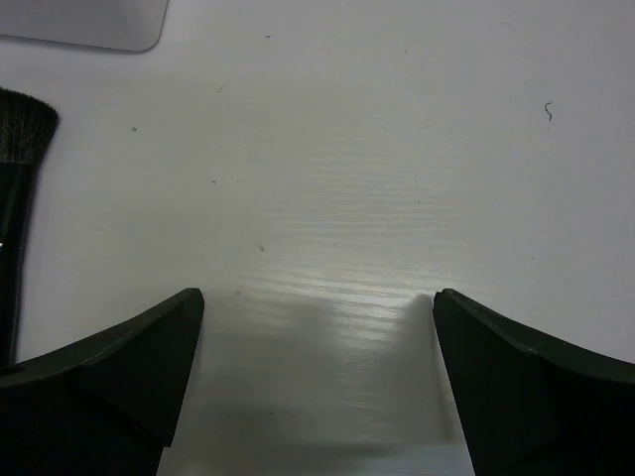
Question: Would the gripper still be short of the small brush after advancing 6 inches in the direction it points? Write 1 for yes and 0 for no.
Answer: 0

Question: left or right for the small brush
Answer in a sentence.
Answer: I'd say left.

